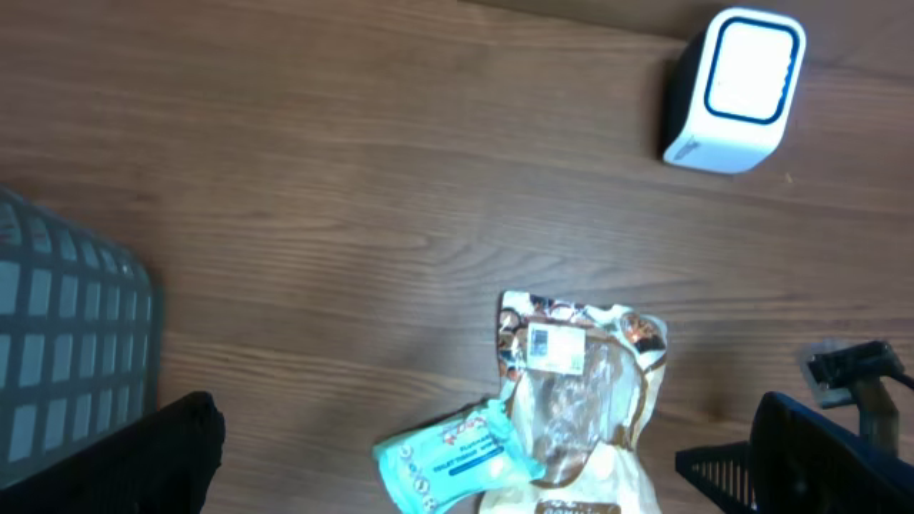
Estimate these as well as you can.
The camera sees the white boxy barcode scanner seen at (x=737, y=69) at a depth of 40 cm.
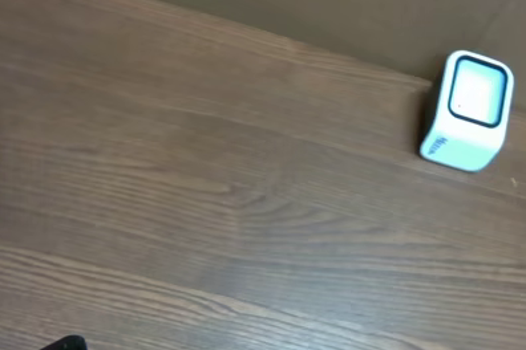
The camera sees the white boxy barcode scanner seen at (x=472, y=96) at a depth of 52 cm.
